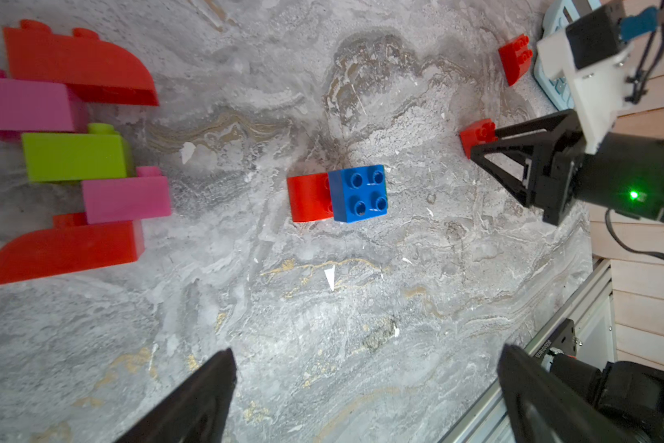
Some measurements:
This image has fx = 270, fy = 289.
Input: What movement along the gripper's own three axes takes its tips to the lime brick?
[a] right: 13.3 cm, down: 5.2 cm, forward: 5.4 cm [b] left: 13.3 cm, up: 5.2 cm, forward: 5.4 cm [c] left: 13.3 cm, down: 5.2 cm, forward: 5.4 cm [d] right: 13.3 cm, up: 5.2 cm, forward: 5.4 cm
Output: [b] left: 13.3 cm, up: 5.2 cm, forward: 5.4 cm
